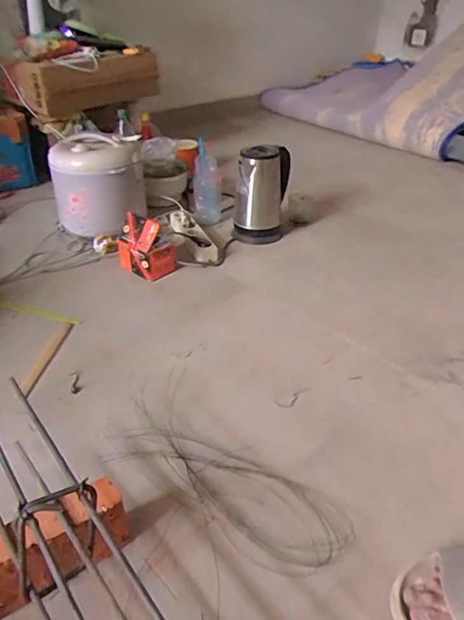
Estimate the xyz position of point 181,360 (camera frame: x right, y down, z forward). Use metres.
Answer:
(-0.101, 0.101, 0.989)

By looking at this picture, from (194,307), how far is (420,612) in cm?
74.9

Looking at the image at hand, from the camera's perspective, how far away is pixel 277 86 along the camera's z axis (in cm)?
262.3

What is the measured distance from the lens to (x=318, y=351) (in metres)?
1.016

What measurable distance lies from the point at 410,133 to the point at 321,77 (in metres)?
0.875

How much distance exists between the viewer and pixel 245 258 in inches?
52.14

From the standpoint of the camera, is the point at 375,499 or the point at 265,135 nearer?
the point at 375,499

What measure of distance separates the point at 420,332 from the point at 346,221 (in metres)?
0.580

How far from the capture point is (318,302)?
3.812 ft

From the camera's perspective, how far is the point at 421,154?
6.294 feet

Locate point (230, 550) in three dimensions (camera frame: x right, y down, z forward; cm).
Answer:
(-0.2, 32.4, 66.7)

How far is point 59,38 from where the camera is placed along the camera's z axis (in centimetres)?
164.4

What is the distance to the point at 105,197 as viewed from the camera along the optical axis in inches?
53.03

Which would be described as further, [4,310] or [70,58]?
[70,58]

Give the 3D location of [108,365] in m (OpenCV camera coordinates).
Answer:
(-0.240, 0.107, 0.958)

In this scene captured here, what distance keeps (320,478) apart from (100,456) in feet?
1.143

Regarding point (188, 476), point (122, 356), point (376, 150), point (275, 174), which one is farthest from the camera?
point (376, 150)

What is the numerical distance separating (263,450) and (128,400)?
252 millimetres

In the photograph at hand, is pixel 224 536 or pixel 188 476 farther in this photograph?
pixel 188 476

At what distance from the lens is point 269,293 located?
1.194m

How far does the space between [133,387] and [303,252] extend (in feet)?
2.149

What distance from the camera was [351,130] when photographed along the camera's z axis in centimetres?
211.9

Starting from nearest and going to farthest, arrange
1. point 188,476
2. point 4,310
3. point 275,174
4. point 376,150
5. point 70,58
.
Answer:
1. point 188,476
2. point 4,310
3. point 275,174
4. point 70,58
5. point 376,150
